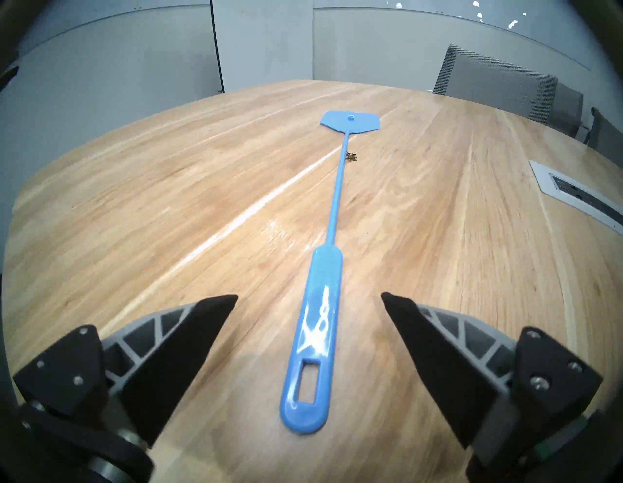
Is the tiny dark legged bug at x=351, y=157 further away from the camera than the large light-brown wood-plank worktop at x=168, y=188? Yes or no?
yes

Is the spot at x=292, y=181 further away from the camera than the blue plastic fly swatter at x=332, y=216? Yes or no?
yes

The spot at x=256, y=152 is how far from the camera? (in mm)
approximately 317 millimeters

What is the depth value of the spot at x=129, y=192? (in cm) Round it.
approximately 25 centimeters

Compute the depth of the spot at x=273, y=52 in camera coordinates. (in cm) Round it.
approximately 193 centimeters

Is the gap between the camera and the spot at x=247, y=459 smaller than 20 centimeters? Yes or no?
yes

